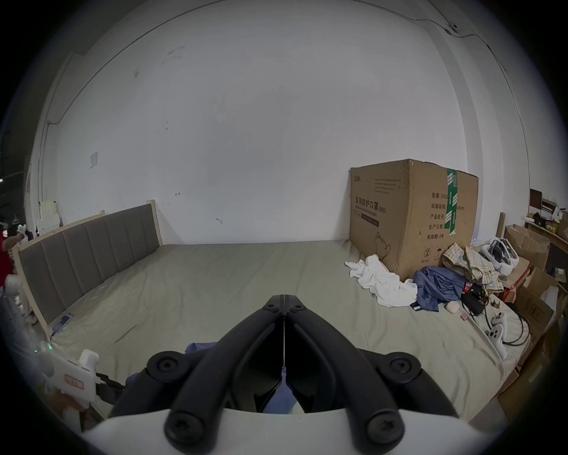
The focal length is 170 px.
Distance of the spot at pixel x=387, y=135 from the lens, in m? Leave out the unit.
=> 0.948
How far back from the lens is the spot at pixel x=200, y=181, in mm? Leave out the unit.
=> 1084
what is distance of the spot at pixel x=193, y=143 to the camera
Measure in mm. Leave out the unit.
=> 1011
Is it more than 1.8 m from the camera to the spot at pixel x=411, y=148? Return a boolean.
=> false
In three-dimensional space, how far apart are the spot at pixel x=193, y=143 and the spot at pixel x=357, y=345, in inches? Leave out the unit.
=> 55.6
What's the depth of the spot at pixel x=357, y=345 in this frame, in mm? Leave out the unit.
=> 344
